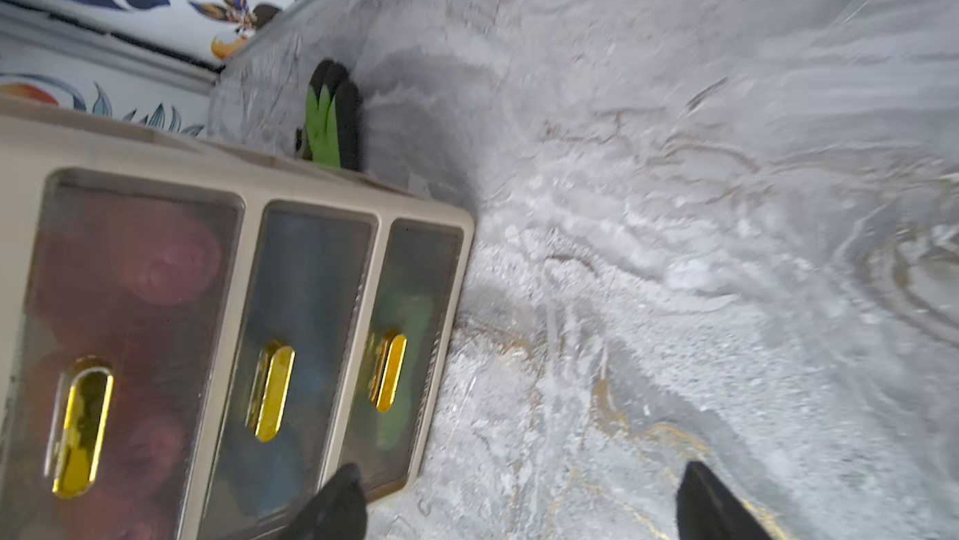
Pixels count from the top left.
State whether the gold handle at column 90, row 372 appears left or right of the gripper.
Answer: Left
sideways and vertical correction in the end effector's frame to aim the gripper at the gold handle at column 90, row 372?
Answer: Left: 16.7 cm / down: 3.6 cm
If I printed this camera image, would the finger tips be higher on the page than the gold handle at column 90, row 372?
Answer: No
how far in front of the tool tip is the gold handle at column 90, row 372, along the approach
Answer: Approx. 7.0 cm
